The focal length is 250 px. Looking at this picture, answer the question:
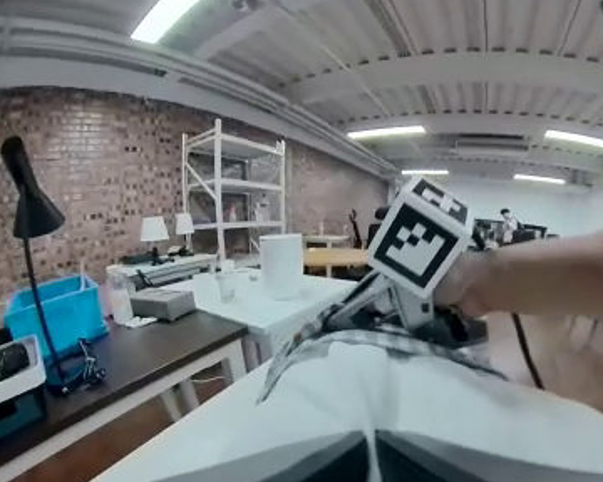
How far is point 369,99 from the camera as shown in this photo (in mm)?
3802

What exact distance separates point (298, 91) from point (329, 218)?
2387 mm

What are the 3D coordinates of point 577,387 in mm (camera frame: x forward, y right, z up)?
(967, 2037, -981)

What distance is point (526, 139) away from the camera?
3.71 m

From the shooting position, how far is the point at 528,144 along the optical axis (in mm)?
3715

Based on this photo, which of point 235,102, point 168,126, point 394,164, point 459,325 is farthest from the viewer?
point 394,164

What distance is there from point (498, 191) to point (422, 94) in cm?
326.6

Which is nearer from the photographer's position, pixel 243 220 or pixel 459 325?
pixel 459 325

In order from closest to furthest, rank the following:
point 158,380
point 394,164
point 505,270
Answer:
point 505,270 < point 158,380 < point 394,164

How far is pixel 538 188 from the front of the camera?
4381mm

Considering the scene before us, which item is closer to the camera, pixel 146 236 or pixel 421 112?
pixel 146 236

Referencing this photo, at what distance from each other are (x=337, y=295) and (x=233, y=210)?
2.07m

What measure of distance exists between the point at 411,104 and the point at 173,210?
3.68m

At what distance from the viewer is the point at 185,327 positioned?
0.73 metres

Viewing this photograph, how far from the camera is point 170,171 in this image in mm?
2734

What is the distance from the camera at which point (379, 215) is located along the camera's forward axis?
3.23 meters

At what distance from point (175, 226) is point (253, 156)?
128.5 cm

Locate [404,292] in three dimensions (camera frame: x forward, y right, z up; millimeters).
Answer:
(205, 89, -42)

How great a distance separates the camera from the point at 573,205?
3.89 metres

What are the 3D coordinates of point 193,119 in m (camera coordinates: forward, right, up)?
(2.909, -1.243, 1.402)

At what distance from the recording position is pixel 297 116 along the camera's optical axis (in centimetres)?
367.5

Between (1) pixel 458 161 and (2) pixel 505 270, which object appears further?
(1) pixel 458 161

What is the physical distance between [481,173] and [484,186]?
32.4 cm
